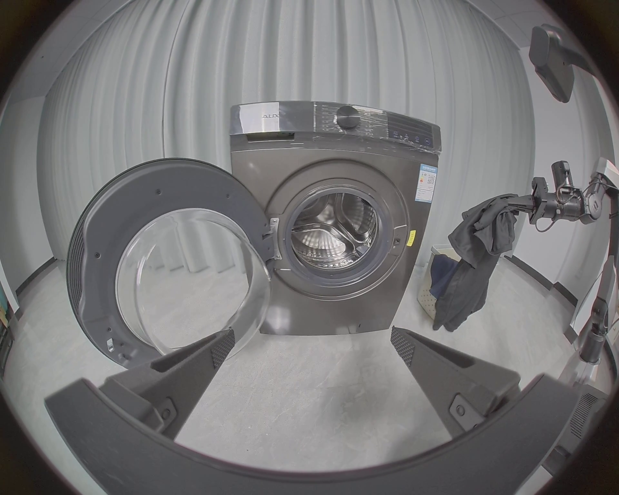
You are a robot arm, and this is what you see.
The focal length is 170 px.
<question>checking depth order, pixel (x=354, y=212) or pixel (x=376, y=255) nearer the camera? Tell me briefly.</question>
<answer>That would be pixel (x=376, y=255).</answer>
<question>What's the z-distance of the washing machine at (x=335, y=213) from the camera (cm)? A rough figure will do. Tell me briefly.</question>
<answer>76 cm from the camera.</answer>
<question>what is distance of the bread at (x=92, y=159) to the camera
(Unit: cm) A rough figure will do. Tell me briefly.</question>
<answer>I can't spot any bread.</answer>
<question>What's the distance from my viewpoint to the open door at (x=167, y=258) (cm)? A rough figure will do. Tell me briefly.</question>
<answer>94 cm.</answer>
